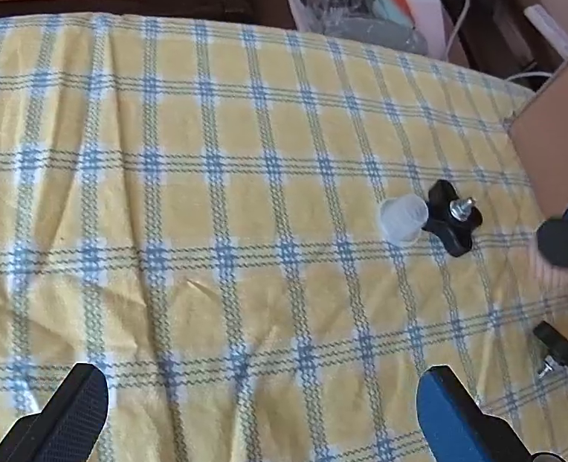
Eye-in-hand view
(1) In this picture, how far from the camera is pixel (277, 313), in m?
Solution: 0.188
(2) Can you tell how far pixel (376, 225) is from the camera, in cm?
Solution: 23.0
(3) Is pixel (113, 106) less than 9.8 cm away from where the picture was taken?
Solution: no
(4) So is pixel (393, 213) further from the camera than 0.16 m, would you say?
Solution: yes
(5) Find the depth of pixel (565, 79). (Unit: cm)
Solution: 26.5
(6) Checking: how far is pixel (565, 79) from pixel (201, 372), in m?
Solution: 0.295
